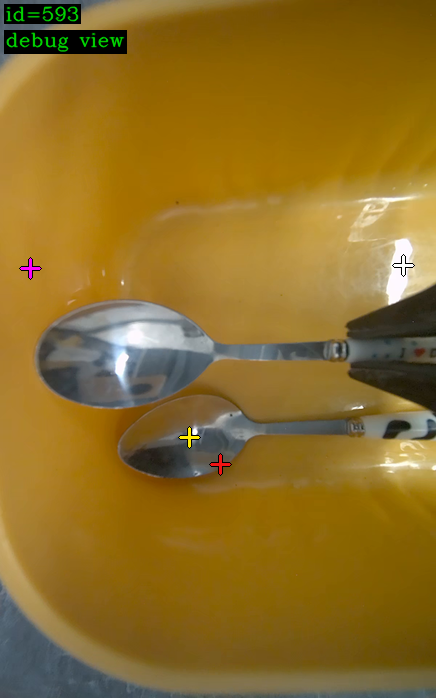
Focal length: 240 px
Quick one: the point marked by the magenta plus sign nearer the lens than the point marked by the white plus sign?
Yep.
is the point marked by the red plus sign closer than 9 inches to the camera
Yep.
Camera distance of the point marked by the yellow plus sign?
4.2 inches.
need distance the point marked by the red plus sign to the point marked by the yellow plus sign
0.7 inches.
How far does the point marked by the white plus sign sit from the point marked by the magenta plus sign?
5.7 inches.
